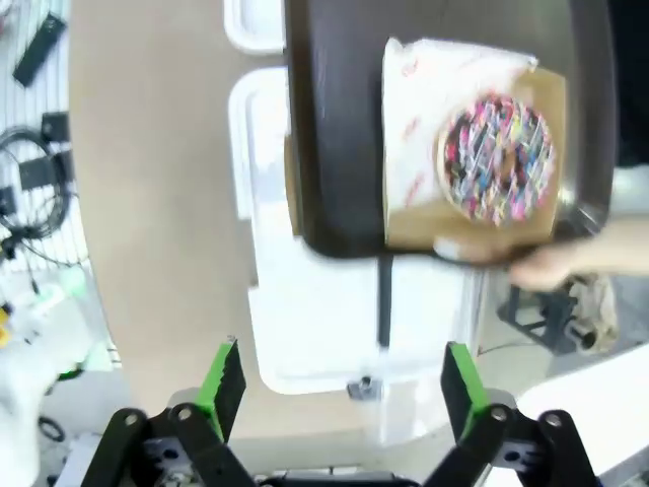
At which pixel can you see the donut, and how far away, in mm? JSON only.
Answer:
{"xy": [495, 157], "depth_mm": 230}

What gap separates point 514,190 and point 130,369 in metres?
0.593

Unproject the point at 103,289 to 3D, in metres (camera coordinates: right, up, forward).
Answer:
(-0.333, -0.057, 0.484)

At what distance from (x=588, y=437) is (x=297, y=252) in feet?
3.172

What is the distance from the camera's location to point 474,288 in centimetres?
52.7

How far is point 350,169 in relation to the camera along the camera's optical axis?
259 millimetres

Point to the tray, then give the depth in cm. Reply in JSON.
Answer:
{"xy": [335, 131], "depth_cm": 25.1}

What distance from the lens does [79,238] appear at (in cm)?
59.8

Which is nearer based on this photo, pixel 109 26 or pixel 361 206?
pixel 361 206

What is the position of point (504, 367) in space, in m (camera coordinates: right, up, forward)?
(0.343, -0.222, 0.624)

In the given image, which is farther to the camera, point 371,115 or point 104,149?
point 104,149

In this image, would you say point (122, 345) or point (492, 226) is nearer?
point (492, 226)

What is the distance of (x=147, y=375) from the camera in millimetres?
535

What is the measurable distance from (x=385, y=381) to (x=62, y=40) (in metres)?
0.835

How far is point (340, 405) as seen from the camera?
582 mm

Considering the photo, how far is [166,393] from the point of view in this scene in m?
0.547

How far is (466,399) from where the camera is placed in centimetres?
10.3

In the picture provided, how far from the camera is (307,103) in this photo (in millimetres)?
240

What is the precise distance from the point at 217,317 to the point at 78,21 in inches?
19.06
